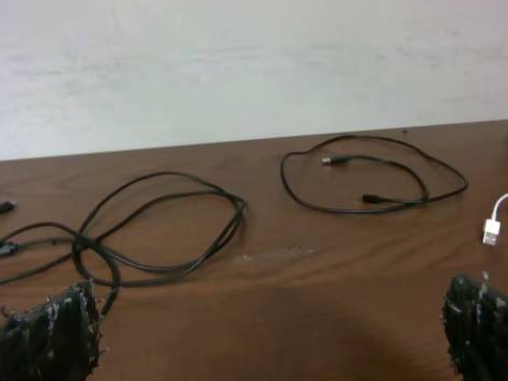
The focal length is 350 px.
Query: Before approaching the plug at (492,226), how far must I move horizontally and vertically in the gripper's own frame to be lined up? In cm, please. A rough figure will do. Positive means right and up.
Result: (24, -12)
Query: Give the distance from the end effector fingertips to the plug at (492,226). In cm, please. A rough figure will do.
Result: 36
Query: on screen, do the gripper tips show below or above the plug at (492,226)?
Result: below
